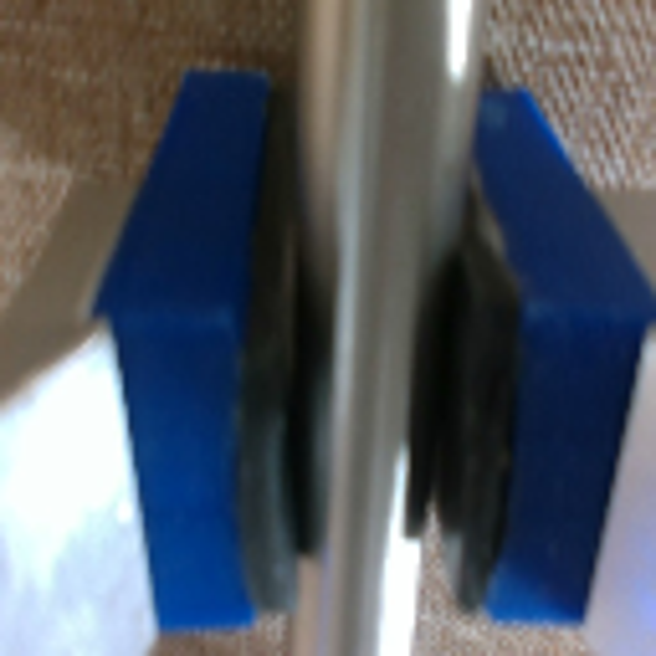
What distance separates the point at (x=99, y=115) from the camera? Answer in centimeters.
That's 19.4 cm.

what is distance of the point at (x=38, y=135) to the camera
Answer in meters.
It's about 0.197 m away.

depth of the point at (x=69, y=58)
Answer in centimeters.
Somewhere near 18.9 cm.

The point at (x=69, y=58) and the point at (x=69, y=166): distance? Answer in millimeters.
~25 mm

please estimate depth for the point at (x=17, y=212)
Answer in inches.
Looks like 8.1 in.

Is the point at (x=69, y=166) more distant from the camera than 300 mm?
nope

